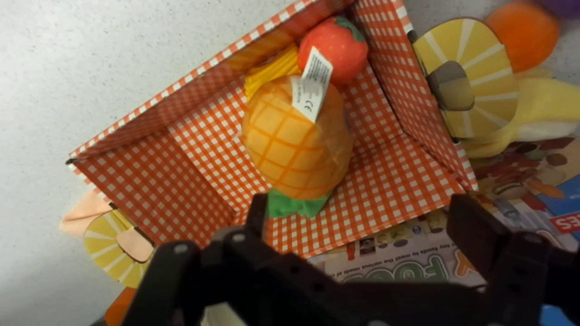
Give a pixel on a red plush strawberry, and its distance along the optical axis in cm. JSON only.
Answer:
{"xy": [337, 52], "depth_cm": 24.5}

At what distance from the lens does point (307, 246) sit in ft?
0.960

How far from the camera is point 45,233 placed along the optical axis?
45.3 cm

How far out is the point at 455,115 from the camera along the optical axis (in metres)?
0.215

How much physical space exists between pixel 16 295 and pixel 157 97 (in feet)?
1.710

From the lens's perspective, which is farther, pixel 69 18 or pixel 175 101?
pixel 69 18

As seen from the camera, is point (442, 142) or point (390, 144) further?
point (390, 144)

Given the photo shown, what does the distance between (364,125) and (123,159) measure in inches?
8.83

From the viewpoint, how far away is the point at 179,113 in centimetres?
31.6

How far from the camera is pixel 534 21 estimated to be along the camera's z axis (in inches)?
9.50

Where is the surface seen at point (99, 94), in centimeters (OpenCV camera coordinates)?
(-19.8, -7.2, 34.4)

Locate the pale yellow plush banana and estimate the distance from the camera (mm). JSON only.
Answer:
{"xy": [550, 102], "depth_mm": 250}

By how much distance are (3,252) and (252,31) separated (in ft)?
1.718

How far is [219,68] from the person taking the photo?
0.752 feet

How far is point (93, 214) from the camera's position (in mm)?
413

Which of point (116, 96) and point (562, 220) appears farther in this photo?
point (116, 96)

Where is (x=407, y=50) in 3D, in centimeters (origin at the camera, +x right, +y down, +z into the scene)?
(7.3, -7.1, 20.8)

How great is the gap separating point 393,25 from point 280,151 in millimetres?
108

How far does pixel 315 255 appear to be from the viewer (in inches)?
11.34
